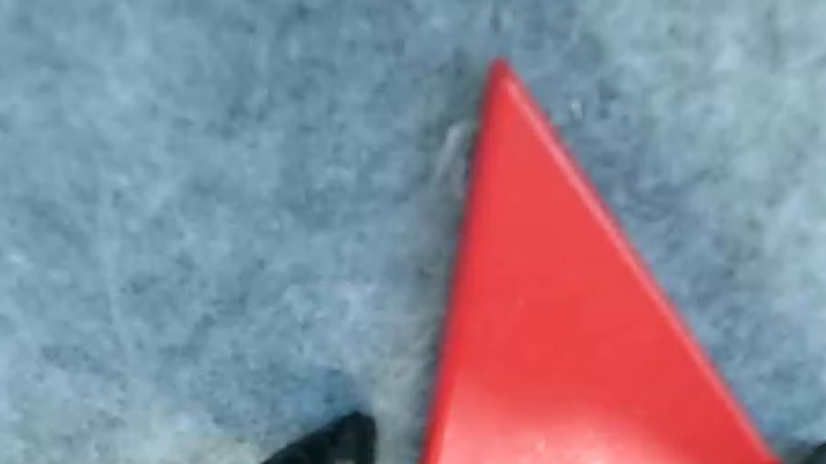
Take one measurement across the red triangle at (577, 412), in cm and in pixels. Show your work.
True span ≈ 4.4 cm
Edge pixels: (436, 388), (764, 446)
Span in pixels = √((764 - 436)² + (446 - 388)²) = 333 px
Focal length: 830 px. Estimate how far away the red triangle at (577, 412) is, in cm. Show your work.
Depth = focal length × true span / span in pixels = 830 × 4.4 / 333 = 11.0 cm
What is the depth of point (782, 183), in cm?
10.3
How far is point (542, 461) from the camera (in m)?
0.108
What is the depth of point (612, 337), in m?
0.102
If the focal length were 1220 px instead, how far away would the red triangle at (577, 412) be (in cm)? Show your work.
Depth = focal length × true span / span in pixels = 1220 × 4.4 / 333 = 16.1 cm
